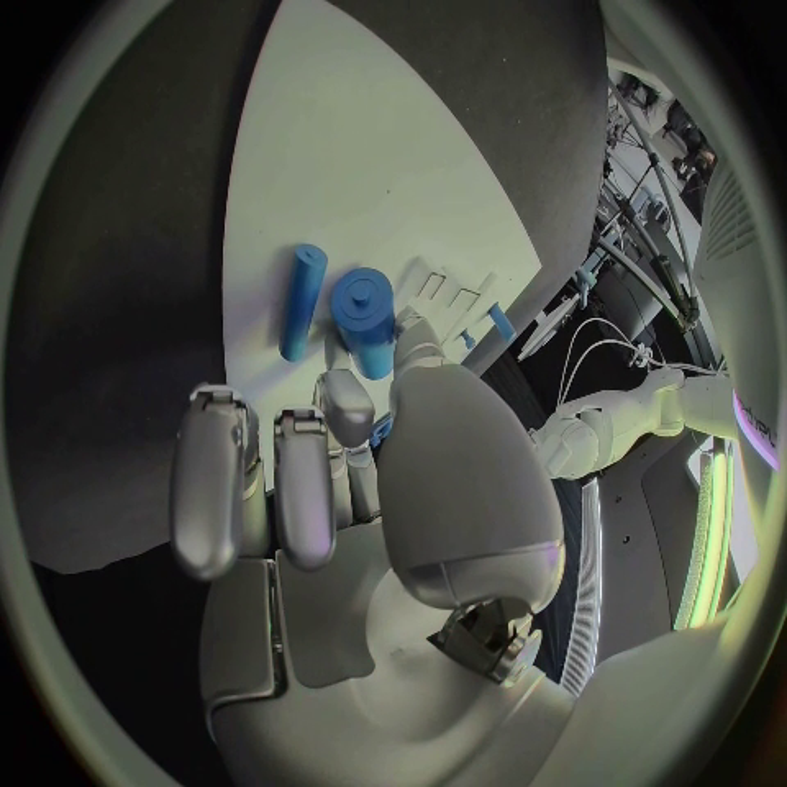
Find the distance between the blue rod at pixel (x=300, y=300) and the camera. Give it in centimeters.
8.8 cm
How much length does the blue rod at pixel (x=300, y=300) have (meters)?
0.050 m
